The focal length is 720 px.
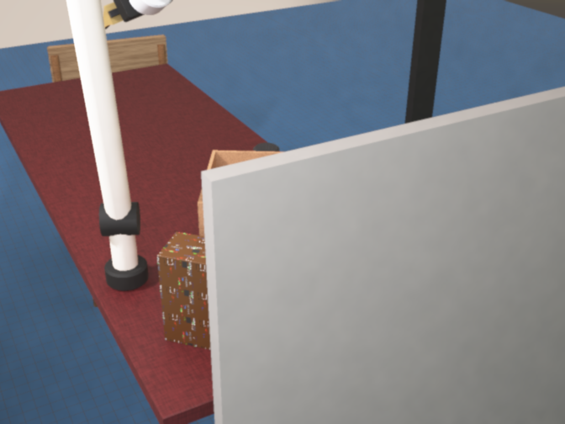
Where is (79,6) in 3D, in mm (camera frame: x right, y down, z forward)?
(-264, -267, 925)

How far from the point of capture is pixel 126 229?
118.0cm

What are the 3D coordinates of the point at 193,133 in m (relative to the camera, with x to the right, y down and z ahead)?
(-0.225, -0.199, 1.815)

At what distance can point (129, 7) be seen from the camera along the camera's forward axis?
1253 millimetres

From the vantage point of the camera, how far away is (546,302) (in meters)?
0.887

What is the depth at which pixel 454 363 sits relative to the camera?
2.779 feet

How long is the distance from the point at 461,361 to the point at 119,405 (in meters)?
1.558

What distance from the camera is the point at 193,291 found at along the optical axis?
1.058 metres

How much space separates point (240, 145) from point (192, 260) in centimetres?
75.9

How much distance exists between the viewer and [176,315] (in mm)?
1092

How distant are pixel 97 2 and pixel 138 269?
0.475m

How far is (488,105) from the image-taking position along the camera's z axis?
2.313 ft

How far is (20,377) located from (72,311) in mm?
348

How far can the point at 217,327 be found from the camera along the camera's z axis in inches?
25.14

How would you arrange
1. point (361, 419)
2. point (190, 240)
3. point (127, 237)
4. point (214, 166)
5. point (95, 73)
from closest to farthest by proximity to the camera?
point (361, 419) → point (95, 73) → point (190, 240) → point (127, 237) → point (214, 166)

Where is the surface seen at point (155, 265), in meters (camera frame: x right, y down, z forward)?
(-0.233, 0.097, 1.304)

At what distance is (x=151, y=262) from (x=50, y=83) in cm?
103.9

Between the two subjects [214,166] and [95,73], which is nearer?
[95,73]

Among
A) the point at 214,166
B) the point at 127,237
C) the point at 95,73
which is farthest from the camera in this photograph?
the point at 214,166

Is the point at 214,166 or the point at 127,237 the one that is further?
the point at 214,166

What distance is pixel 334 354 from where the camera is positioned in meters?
0.732

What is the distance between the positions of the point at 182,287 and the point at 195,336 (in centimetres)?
9.0

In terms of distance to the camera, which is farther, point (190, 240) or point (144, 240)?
point (144, 240)
